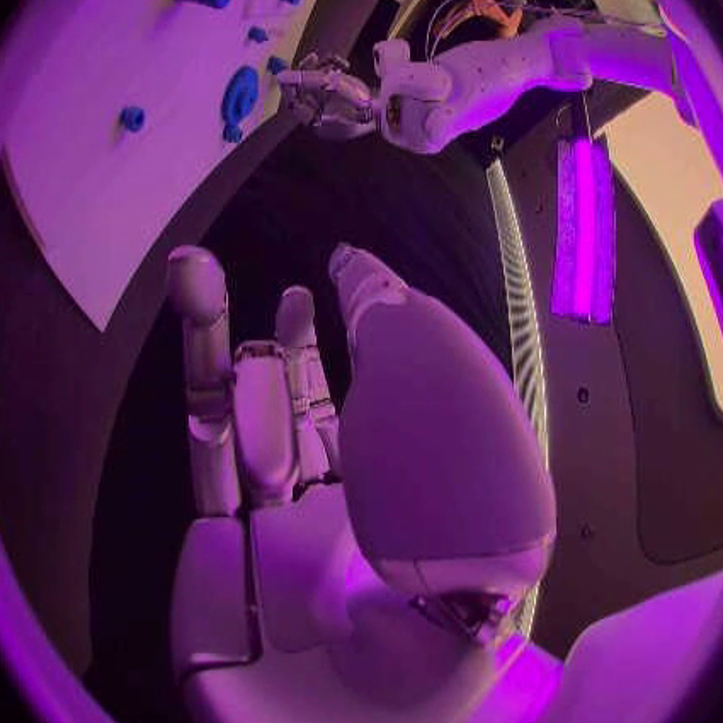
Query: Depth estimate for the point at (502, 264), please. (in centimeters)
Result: 202.9 centimeters.
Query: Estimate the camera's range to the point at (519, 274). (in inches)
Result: 72.4 inches.
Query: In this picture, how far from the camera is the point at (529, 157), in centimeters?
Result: 175.6 centimeters.
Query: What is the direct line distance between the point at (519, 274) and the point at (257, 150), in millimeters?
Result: 2323 millimeters.
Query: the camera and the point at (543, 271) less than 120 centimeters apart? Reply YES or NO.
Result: NO.
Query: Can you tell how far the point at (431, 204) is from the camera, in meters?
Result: 1.500 meters.
